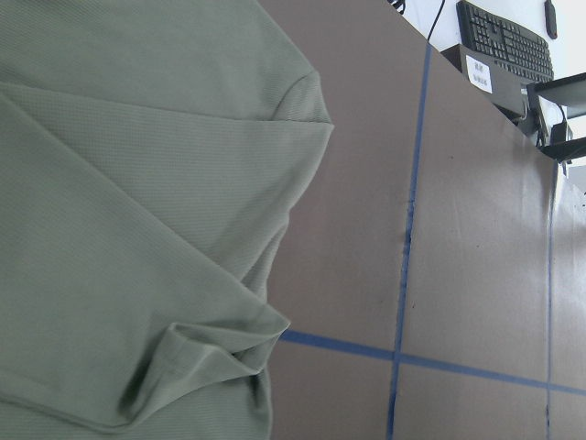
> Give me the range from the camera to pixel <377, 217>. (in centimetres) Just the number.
45.0
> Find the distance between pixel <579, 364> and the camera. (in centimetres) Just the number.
77.8
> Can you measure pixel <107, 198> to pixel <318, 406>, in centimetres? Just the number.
24.3
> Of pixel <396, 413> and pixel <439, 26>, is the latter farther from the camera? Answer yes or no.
Yes
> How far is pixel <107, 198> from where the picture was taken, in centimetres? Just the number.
27.1
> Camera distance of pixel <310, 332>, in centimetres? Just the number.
37.2
